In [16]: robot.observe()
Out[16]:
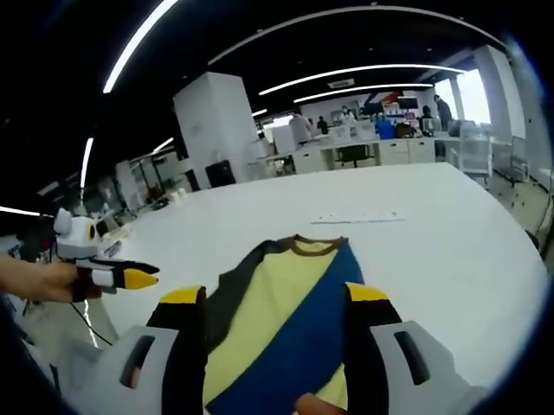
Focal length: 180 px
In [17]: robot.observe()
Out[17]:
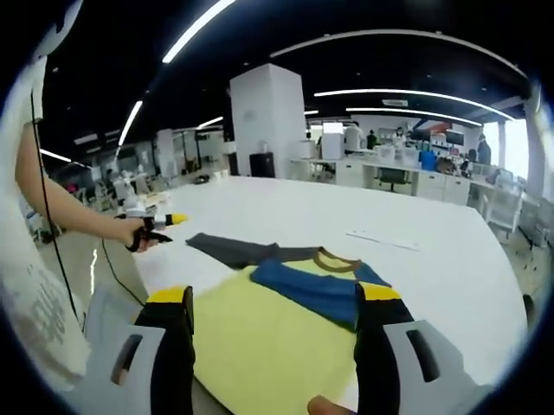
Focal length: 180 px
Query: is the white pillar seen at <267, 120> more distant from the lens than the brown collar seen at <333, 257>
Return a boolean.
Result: true
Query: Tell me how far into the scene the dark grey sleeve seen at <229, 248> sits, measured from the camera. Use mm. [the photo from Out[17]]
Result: approximately 568 mm
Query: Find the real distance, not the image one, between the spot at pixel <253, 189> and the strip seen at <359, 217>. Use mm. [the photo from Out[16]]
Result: approximately 717 mm
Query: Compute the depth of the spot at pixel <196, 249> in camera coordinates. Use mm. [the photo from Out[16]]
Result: approximately 578 mm
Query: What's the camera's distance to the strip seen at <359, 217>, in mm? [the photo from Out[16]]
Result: approximately 494 mm
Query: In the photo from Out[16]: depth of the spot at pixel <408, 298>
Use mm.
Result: approximately 213 mm
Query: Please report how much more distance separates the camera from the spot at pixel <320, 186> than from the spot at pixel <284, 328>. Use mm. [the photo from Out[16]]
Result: approximately 593 mm
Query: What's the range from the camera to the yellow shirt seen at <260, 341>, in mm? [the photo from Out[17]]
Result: approximately 263 mm
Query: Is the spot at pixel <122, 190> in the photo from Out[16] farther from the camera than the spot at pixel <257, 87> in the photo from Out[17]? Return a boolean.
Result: true
